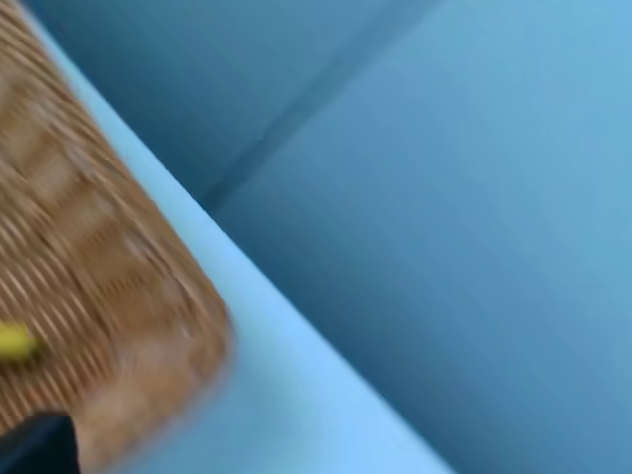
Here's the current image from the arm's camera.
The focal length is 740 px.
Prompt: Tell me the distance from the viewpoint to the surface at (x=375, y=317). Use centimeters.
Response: Roughly 54.9 centimeters.

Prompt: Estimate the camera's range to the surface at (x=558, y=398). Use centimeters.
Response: Approximately 49.0 centimeters.

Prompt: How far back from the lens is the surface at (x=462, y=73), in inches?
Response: Approximately 17.5 inches.

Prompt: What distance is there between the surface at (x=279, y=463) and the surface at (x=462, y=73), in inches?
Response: They're about 9.9 inches apart.

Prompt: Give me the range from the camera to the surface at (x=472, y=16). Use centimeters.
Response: 42.8 centimeters, roughly.

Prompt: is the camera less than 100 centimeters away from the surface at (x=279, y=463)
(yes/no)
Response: yes

